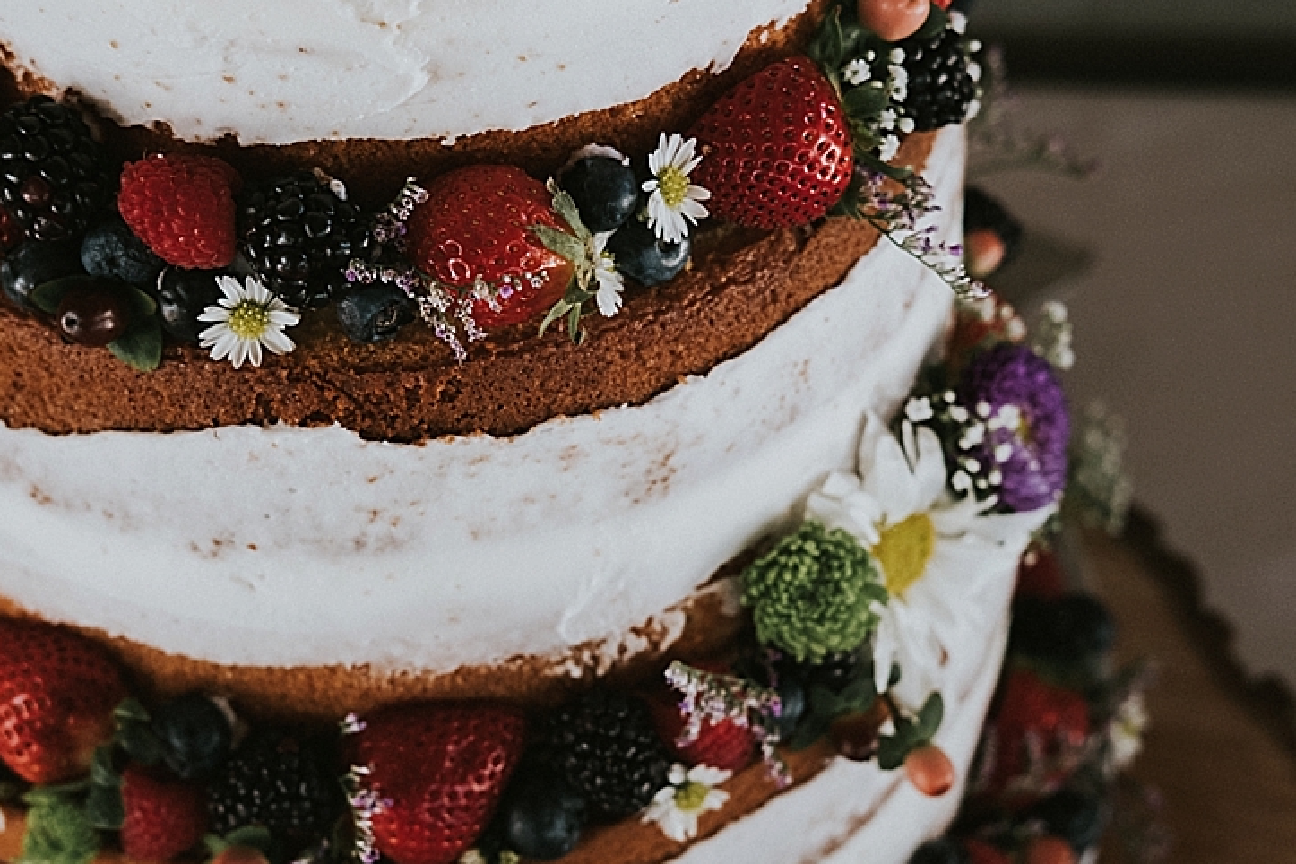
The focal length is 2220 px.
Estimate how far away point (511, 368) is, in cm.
37.5
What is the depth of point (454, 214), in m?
0.36
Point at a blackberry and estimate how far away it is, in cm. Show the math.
Position in the image: (49, 169)
Endpoints: (17, 104), (79, 233)
Size in pixels = sqrt((79 - 17)^2 + (233 - 104)^2) = 143 px
Physical size ≈ 2.3 cm
Distance = focal length * physical size / size in pixels = 2220 * 2.3 / 143 = 35.7 cm
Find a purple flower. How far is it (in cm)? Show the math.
Position in the image: (1019, 425)
Endpoints: (1001, 345), (1038, 506)
Size in pixels = sqrt((1038 - 1001)^2 + (506 - 345)^2) = 165 px
Physical size ≈ 3.4 cm
Distance = focal length * physical size / size in pixels = 2220 * 3.4 / 165 = 45.7 cm
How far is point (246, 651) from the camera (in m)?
0.40
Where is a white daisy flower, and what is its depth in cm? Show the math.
Position in the image: (922, 549)
Endpoints: (875, 416), (947, 689)
Size in pixels = sqrt((947 - 875)^2 + (689 - 416)^2) = 282 px
Physical size ≈ 5.6 cm
Distance = focal length * physical size / size in pixels = 2220 * 5.6 / 282 = 44.1 cm
